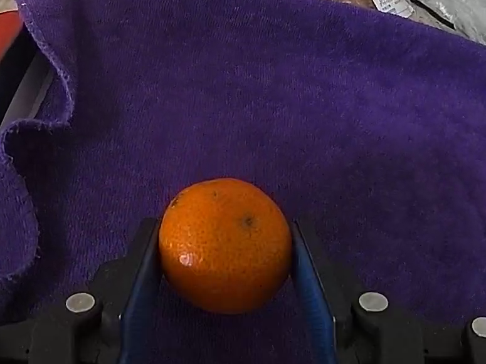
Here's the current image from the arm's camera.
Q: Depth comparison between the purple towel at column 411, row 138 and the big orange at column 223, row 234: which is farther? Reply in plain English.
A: The more distant is the purple towel.
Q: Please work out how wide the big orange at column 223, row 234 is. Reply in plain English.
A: My estimate is 0.037 m.
